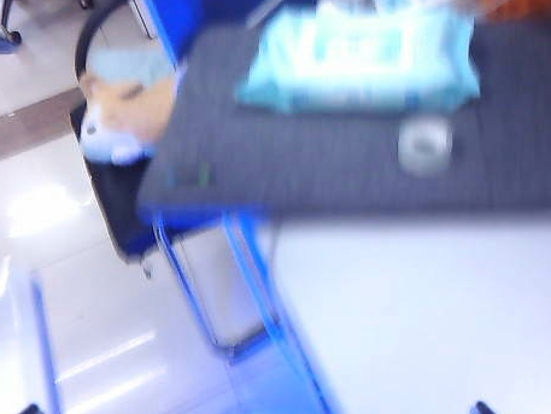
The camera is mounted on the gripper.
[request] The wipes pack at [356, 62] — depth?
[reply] About 52.7cm
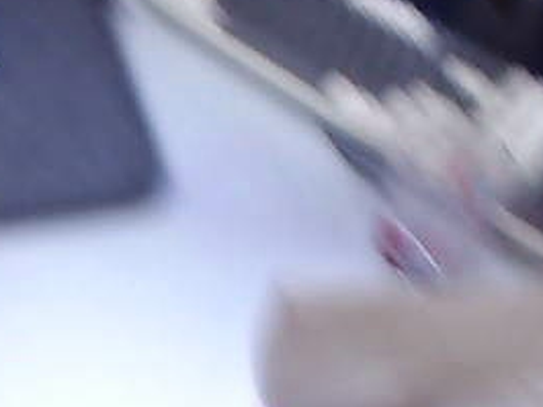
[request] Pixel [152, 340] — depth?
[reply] About 57.8cm
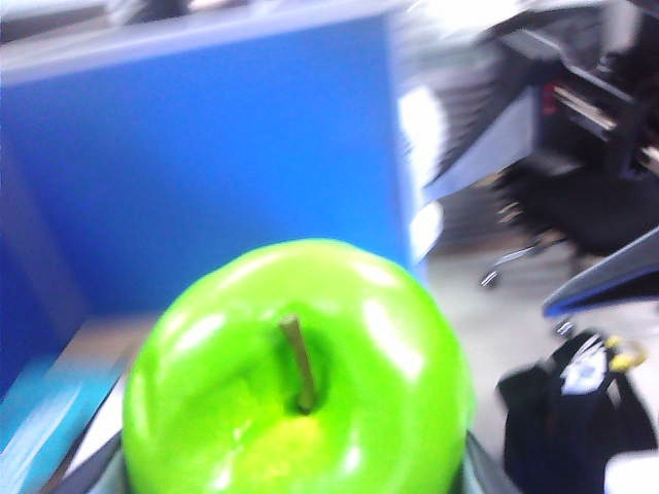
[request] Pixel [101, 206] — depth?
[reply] About 71.2cm
